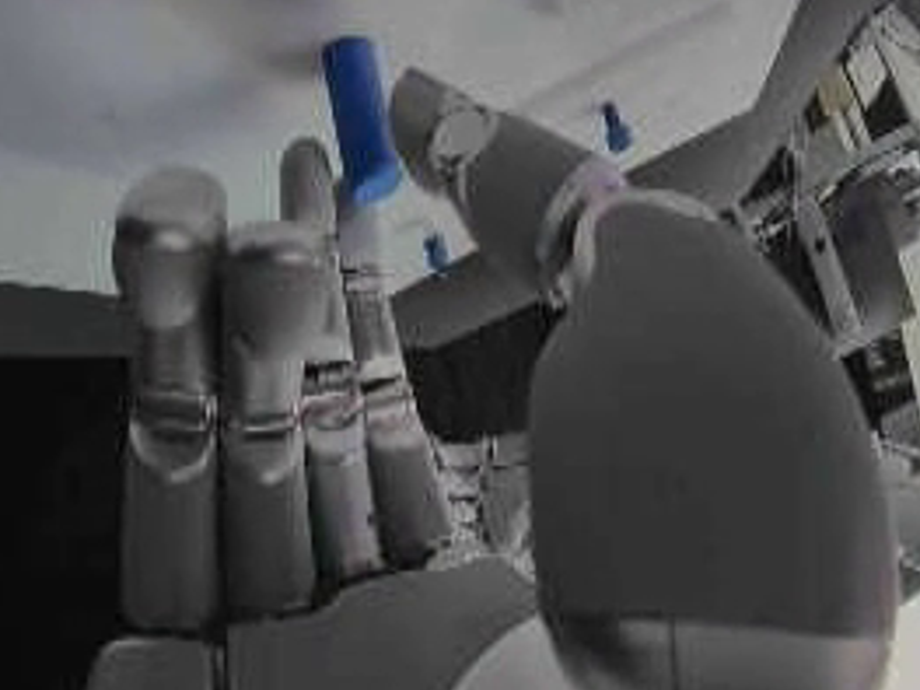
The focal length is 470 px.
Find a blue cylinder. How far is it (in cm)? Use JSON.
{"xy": [372, 166], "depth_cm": 12.1}
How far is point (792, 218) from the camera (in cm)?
114.4
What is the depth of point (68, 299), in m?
0.231
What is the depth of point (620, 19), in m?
0.178
